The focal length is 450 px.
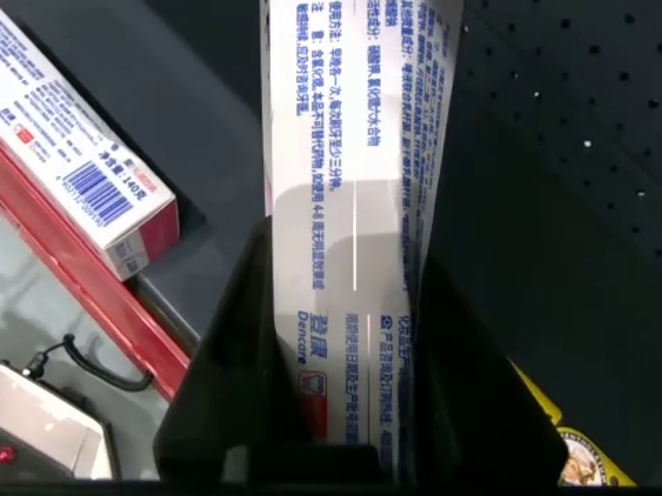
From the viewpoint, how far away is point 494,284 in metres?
0.325

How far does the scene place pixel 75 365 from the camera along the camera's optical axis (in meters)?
1.026

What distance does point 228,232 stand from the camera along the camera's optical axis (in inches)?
10.98

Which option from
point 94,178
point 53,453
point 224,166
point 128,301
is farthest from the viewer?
point 53,453

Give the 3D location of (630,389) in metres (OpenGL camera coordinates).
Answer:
(0.205, -0.097, -0.332)

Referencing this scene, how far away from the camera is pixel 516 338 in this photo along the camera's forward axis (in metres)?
0.317

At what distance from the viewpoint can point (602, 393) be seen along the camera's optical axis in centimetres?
32.4

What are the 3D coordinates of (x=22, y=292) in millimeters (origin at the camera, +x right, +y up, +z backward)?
(-732, -107, -1029)

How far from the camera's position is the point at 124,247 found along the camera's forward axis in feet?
0.707

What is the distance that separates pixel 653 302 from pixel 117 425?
1.044 metres

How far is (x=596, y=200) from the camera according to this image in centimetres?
37.2

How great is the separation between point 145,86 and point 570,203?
1.078ft

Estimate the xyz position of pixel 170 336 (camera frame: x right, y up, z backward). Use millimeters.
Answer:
(-94, -52, -259)

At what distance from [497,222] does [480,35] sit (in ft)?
0.460

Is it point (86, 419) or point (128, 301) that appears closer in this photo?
point (128, 301)

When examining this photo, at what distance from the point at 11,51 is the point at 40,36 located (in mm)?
100

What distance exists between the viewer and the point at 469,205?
0.341 metres

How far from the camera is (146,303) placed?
259 mm

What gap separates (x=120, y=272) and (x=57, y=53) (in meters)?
0.174

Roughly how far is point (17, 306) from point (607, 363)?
1157 millimetres

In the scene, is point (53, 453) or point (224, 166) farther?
point (53, 453)

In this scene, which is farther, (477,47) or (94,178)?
(477,47)

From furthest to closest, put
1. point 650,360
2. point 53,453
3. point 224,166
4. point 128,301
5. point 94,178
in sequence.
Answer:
point 53,453
point 650,360
point 224,166
point 128,301
point 94,178
